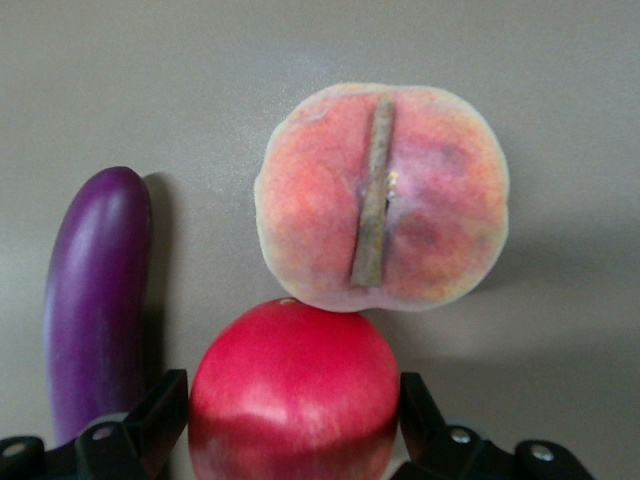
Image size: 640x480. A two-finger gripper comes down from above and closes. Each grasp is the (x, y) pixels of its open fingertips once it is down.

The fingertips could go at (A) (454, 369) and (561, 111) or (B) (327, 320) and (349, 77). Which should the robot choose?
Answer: B

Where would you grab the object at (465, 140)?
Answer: [[337, 327], [420, 73]]

